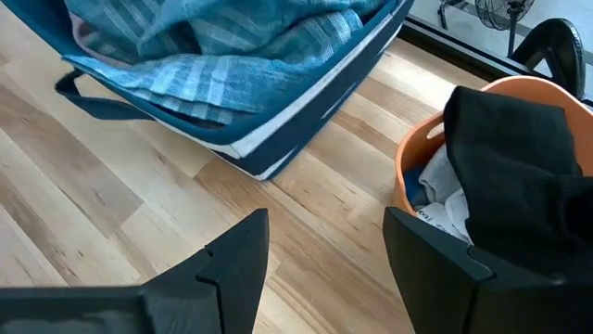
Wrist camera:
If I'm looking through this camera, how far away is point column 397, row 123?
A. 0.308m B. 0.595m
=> A
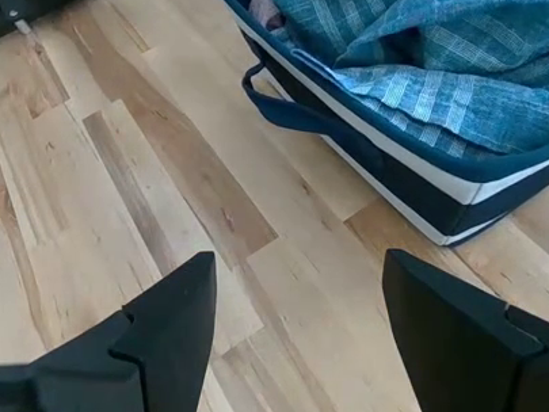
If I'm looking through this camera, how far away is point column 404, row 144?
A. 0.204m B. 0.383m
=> A
